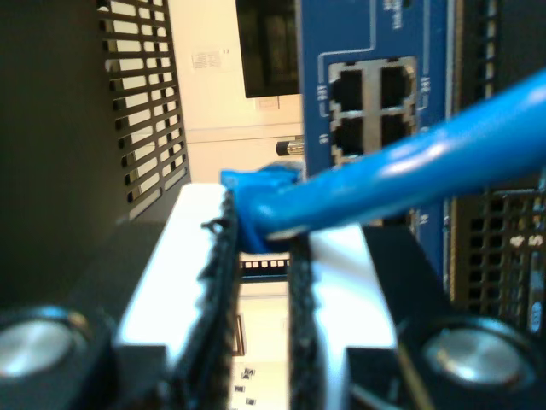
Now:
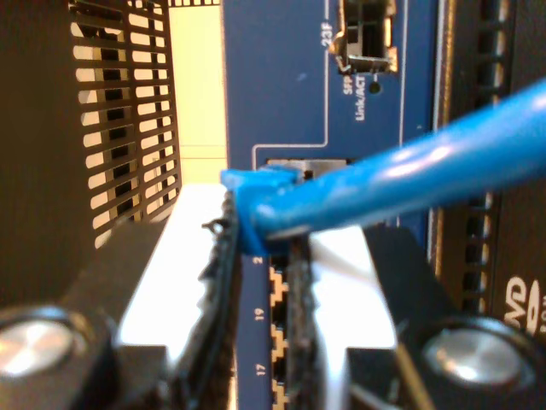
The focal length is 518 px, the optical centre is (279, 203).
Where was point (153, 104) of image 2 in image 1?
[156, 75]
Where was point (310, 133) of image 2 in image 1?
[361, 40]
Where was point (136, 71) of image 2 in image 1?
[142, 43]
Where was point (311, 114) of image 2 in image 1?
[362, 26]
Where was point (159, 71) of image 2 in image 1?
[160, 44]
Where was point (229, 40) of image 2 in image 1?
out of view
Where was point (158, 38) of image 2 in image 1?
[157, 13]
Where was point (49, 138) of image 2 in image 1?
[84, 102]
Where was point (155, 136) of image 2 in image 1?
[159, 106]
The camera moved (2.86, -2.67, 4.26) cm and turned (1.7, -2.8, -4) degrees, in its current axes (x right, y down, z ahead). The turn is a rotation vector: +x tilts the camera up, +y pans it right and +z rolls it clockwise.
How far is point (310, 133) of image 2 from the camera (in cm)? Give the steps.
Match in image 1: (361, 40)
Lens distortion: small
Corrected for the turn = (361, 40) rotated by (-1.7, 2.8, 4) degrees = (397, 62)
Shift in x = 397 − 310 = 87 px
Pixels from centre = 397 − 279 = 118 px
Depth = (focal length × move right − pixels from centre × move ahead) ÷ shift = (518 × 2.86 − 118 × 4.26) ÷ 87 = (1481.48 − 502.68) ÷ 87 = 978.8 ÷ 87 = 11.3 cm
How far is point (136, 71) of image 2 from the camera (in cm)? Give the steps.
Match in image 1: (142, 43)
Lens distortion: small
Corrected for the turn = (142, 43) rotated by (-1.7, 2.8, 4) degrees = (180, 53)
Shift in x = 180 − 136 = 44 px
Pixels from centre = 180 − 279 = -99 px
Depth = (focal length × move right − pixels from centre × move ahead) ÷ shift = (518 × 2.86 − (-99) × 4.26) ÷ 44 = (1481.48 − (-421.74)) ÷ 44 = 1903.22 ÷ 44 = 43.3 cm
